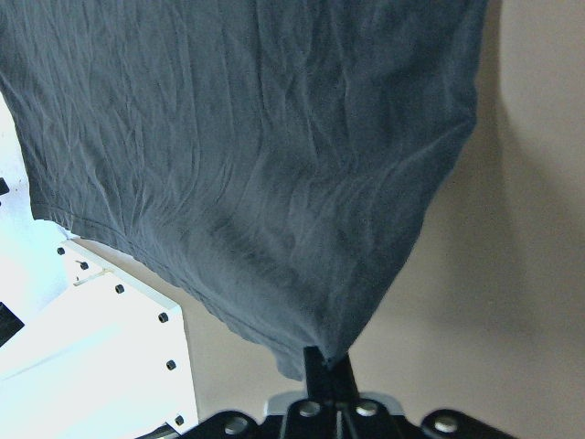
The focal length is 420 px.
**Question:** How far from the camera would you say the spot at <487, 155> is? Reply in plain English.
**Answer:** The depth of the spot at <487, 155> is 0.196 meters.

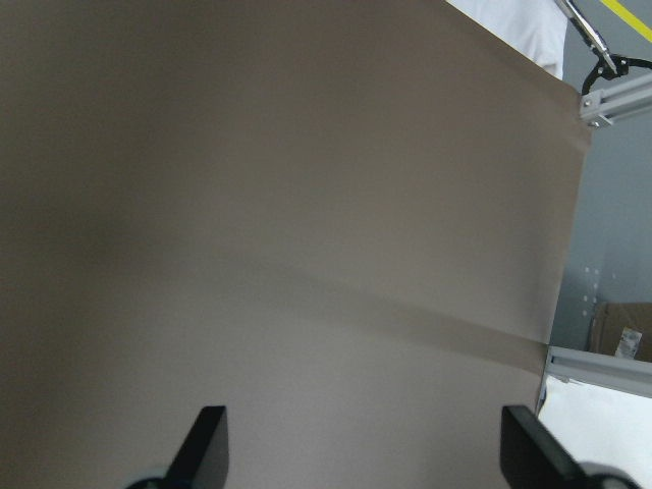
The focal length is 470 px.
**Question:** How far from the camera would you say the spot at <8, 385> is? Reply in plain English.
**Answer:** The depth of the spot at <8, 385> is 0.276 meters.

